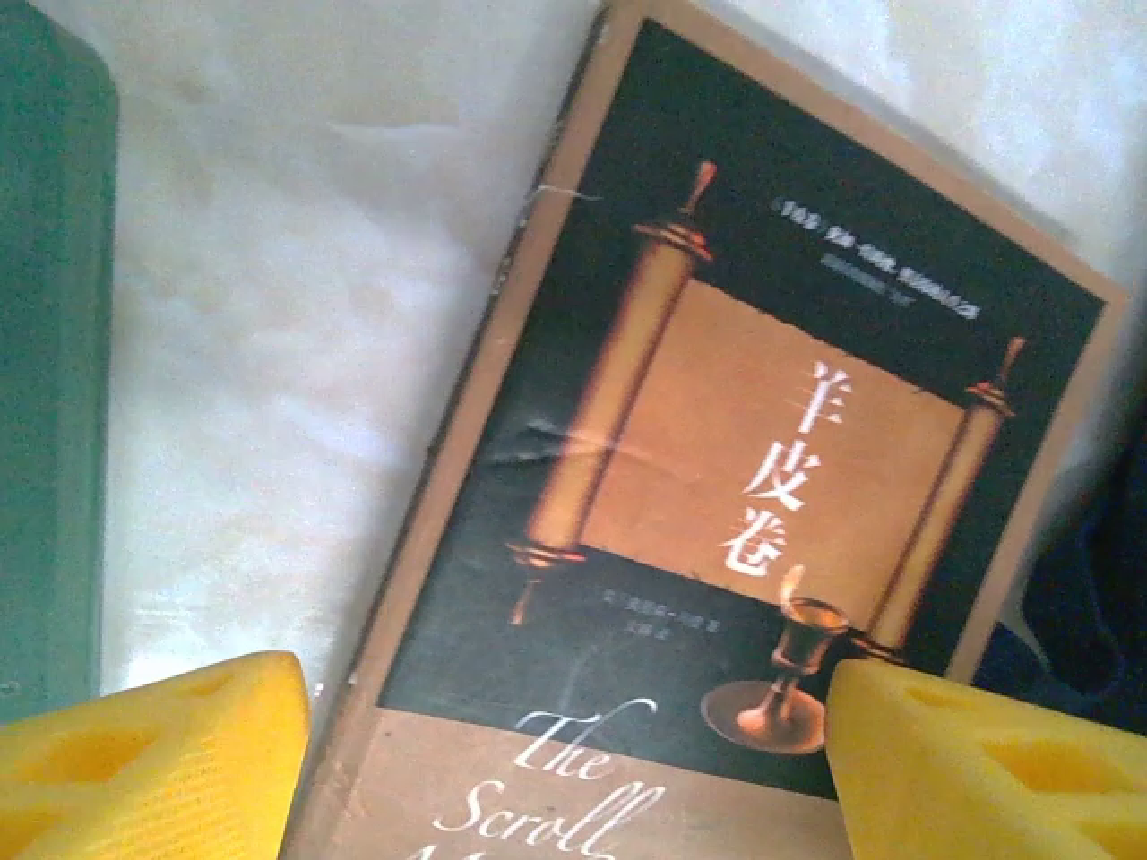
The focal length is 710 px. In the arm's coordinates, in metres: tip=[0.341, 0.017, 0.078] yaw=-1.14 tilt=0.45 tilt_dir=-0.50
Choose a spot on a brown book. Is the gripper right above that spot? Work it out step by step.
Brown book: at (753, 448)
Spot straight below the gripper: (475, 561)
Error right in the image ≈ 0.060 m
Error up in the image ≈ 0.020 m
Image right, in the arm's axes = (cos(yaw), sin(yaw)) = (cos(-1.14), sin(-1.14)) = (0.418, -0.909)
Image up, in the arm's axes = (-sin(yaw), cos(yaw)) = (0.909, 0.418)
Move = error right × image right + error up × image up = 0.060 × (0.418, -0.909) + 0.020 × (0.909, 0.418) = (0.043, -0.046) m
Goal = tip + move = (0.341, 0.017) + (0.043, -0.046) = (0.384, -0.029) m
Length of the move = √(0.043² + (-0.046)²) = 0.063 m
Lined up (within 0.02 m)? 0.063 ≥ 0.02, so no
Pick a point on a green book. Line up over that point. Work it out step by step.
Green book: at (45, 357)
Spot straight below the gripper: (475, 561)
Error right in the image ≈ -0.069 m
Error up in the image ≈ 0.042 m
Image right, in the arm's axes = (cos(yaw), sin(yaw)) = (cos(-1.14), sin(-1.14)) = (0.418, -0.909)
Image up, in the arm's axes = (-sin(yaw), cos(yaw)) = (0.909, 0.418)
Move = error right × image right + error up × image up = -0.069 × (0.418, -0.909) + 0.042 × (0.909, 0.418) = (0.009, 0.080) m
Goal = tip + move = (0.341, 0.017) + (0.009, 0.080) = (0.350, 0.097) m
Length of the move = √(0.009² + 0.080²) = 0.081 m
Already lined up (within 0.02 m)? 0.081 ≥ 0.02, so no
